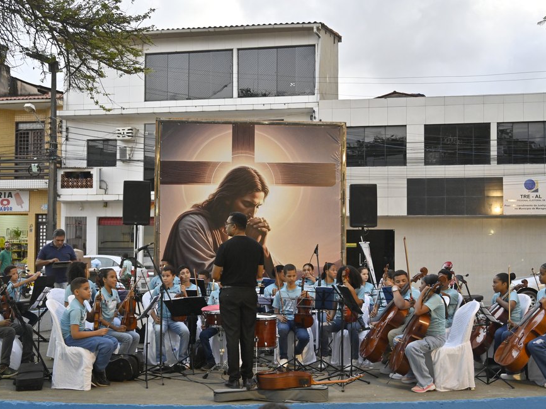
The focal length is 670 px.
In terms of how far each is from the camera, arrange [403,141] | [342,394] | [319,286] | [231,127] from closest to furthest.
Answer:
[342,394], [319,286], [231,127], [403,141]

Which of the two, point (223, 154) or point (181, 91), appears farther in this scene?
point (181, 91)

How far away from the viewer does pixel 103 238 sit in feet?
82.7

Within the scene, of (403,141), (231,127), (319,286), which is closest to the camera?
(319,286)

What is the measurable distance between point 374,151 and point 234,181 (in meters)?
10.4

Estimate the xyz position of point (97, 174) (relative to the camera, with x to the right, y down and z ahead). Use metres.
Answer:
(-6.50, -1.11, 24.73)

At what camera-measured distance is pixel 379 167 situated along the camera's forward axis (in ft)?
76.9

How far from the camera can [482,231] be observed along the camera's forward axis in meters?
23.5

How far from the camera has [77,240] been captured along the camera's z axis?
997 inches

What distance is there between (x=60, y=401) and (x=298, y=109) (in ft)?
58.8

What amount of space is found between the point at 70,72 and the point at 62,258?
2.93 m

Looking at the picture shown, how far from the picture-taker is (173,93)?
24705mm

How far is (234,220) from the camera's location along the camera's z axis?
7.20m

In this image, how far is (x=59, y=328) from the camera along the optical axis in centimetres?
746

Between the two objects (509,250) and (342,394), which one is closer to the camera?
(342,394)

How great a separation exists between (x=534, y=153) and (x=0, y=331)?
63.5ft

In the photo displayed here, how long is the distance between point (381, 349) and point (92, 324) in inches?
137

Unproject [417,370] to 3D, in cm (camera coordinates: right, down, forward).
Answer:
(161, 184, 747)

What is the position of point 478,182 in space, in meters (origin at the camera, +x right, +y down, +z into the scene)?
(6.94, -0.76, 22.75)

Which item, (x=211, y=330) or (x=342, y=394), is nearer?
(x=342, y=394)

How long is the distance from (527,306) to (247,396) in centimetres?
416

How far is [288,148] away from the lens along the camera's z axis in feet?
46.1

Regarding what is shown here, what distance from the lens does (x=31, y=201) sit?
2553cm
